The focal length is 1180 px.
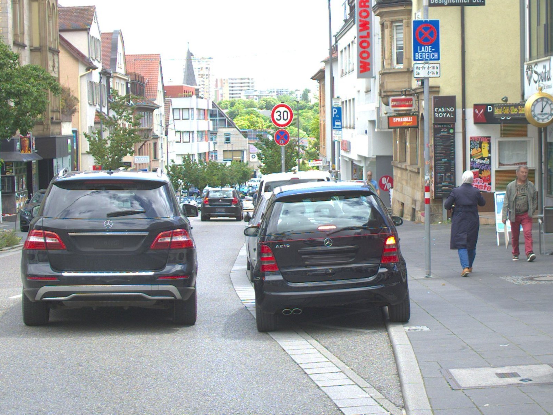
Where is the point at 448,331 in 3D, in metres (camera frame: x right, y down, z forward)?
(1.76, 1.26, 12.11)

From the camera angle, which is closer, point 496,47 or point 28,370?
point 28,370

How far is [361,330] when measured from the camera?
12.9 m

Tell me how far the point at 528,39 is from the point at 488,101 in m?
2.17

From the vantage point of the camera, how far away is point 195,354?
36.2 feet

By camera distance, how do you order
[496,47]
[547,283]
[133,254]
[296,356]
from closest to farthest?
[296,356] → [133,254] → [547,283] → [496,47]

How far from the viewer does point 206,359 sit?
10.8m

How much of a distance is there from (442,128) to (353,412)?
91.1 feet

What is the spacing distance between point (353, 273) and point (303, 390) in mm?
3195

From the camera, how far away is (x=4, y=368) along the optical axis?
10201mm

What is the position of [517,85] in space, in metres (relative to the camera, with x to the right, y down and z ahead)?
(7.21, -3.61, 35.45)

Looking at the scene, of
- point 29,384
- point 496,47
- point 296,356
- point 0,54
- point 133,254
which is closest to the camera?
point 29,384

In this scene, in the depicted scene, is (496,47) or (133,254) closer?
(133,254)

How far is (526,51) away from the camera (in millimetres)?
35396

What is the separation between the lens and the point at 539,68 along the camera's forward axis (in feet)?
97.5

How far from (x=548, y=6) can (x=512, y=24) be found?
4.00 meters

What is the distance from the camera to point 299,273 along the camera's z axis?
40.6 feet

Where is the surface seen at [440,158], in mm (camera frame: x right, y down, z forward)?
(4937, -1457, 35616)

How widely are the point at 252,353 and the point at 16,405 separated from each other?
3270 mm

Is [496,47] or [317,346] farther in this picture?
[496,47]

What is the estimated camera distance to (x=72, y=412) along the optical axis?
8065 millimetres

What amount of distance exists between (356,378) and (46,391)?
8.23 ft

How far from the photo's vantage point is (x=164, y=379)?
946 cm
